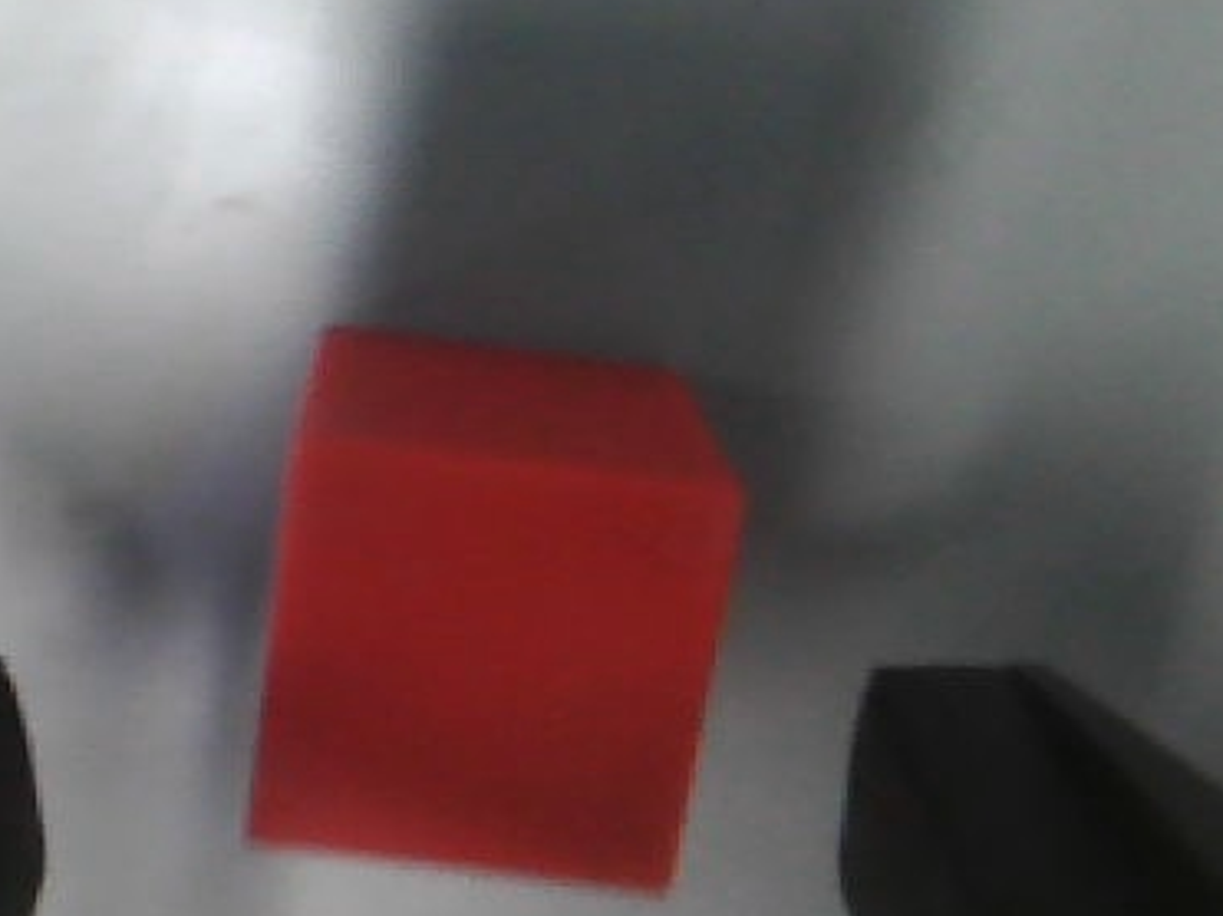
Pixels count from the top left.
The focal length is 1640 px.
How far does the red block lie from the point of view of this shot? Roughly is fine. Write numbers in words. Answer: One hundred twenty-one millimetres
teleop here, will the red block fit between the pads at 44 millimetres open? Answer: Yes
